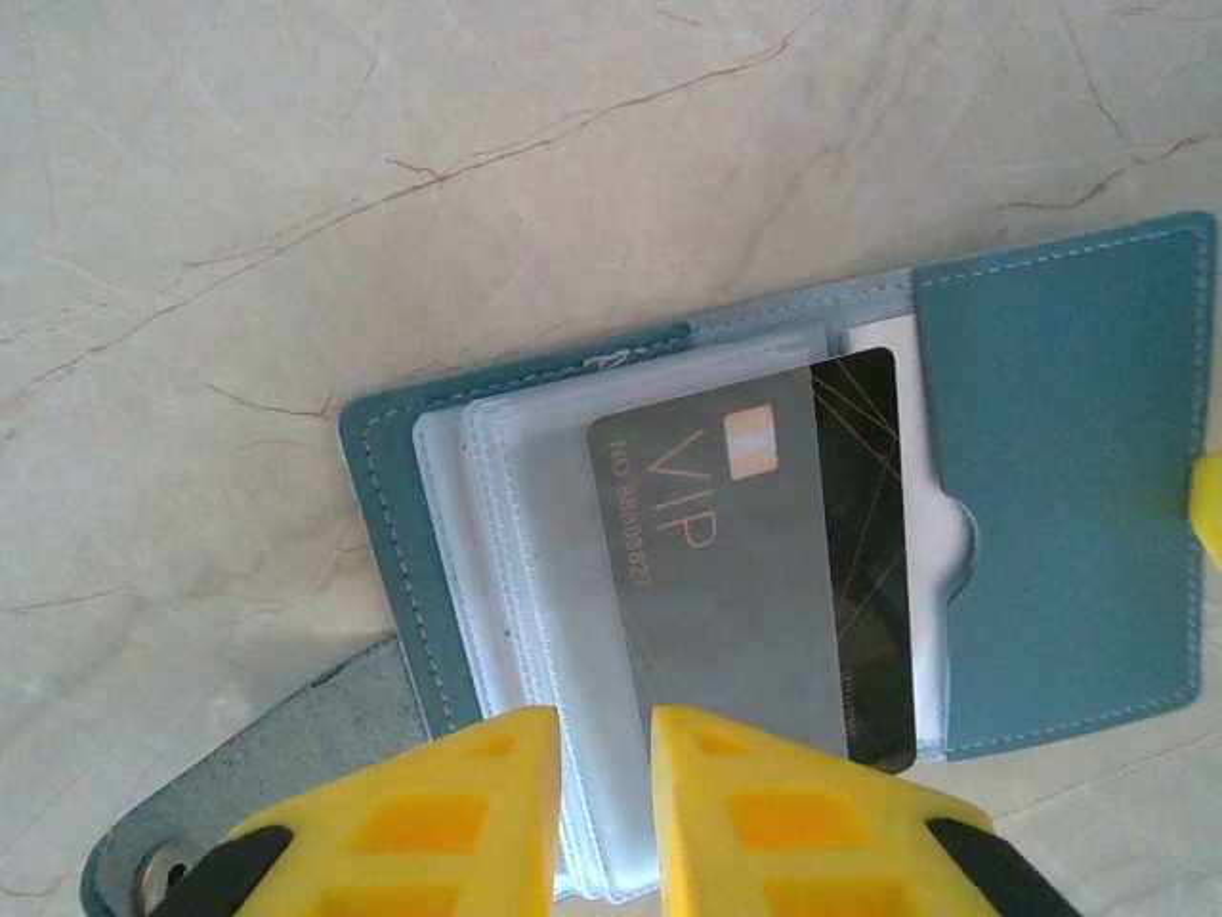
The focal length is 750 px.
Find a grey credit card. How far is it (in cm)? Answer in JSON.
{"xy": [711, 482], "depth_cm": 12.0}
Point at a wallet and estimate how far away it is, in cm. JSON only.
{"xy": [867, 516], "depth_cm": 13.1}
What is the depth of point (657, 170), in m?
0.12
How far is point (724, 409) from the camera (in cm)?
11.8
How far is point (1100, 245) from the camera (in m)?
0.13
